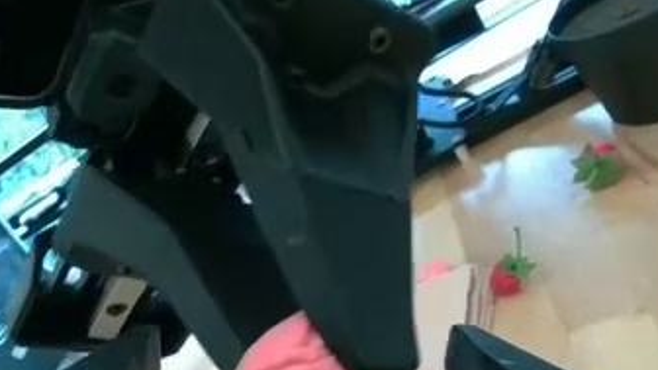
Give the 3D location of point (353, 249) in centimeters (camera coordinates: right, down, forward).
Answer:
(0.4, 1.1, 10.6)

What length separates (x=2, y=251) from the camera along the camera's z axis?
1.68 meters

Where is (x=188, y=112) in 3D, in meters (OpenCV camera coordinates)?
(-0.036, -0.019, 0.163)

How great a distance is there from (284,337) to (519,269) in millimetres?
407

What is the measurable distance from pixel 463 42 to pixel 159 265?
831 millimetres

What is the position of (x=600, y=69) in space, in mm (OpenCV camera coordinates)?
(210, -89, 537)

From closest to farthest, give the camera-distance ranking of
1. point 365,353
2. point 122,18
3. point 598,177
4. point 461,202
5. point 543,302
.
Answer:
point 365,353 → point 122,18 → point 543,302 → point 598,177 → point 461,202

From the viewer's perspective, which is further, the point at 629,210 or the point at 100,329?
the point at 629,210

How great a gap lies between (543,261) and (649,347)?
0.379 feet

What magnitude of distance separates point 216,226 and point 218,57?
42 millimetres

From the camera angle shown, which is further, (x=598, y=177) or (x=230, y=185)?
(x=598, y=177)

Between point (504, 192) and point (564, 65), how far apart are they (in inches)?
6.14

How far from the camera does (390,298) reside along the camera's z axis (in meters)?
0.10

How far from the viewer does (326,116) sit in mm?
126

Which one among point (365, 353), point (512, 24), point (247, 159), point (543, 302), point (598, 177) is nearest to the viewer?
point (365, 353)

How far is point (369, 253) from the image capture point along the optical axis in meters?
0.11

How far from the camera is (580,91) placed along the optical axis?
25.92 inches

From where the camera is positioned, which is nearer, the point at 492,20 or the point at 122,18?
the point at 122,18

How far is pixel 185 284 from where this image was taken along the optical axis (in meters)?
0.13

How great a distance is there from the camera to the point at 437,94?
74.4cm

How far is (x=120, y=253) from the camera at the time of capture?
0.15m

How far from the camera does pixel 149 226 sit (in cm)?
14.4

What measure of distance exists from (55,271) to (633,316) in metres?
0.36
